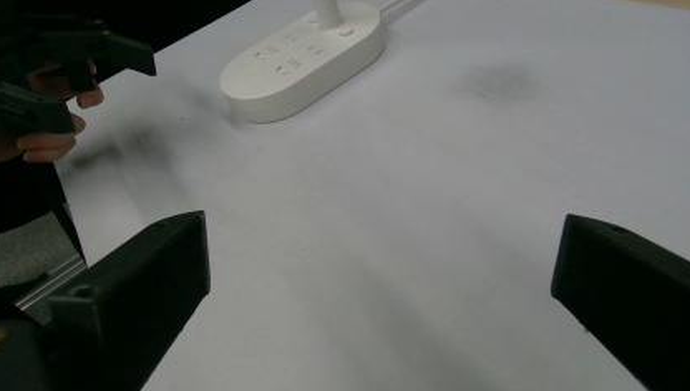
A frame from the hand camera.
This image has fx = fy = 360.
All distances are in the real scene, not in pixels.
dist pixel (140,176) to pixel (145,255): 312 mm
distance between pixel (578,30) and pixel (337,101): 221 mm
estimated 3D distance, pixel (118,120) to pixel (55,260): 1158 mm
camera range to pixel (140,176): 338 mm
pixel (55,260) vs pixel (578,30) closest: pixel (578,30)
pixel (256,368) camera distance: 203 mm
